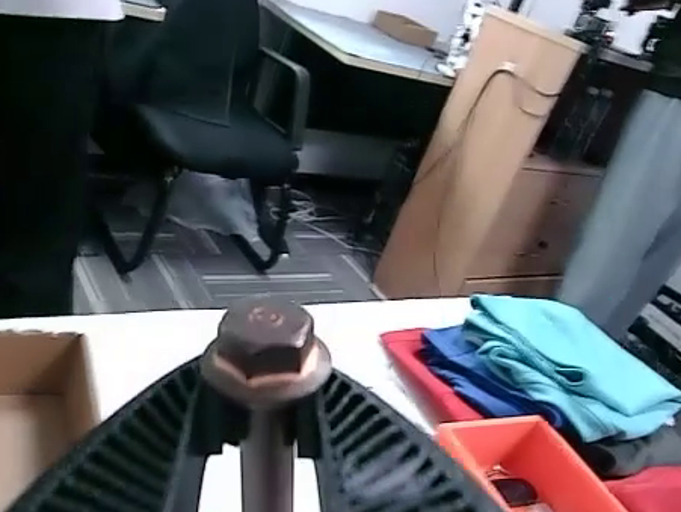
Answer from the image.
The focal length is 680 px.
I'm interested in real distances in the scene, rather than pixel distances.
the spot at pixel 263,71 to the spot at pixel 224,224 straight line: 0.48 m
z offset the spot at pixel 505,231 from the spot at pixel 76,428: 1.56 m
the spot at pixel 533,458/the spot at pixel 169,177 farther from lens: the spot at pixel 169,177
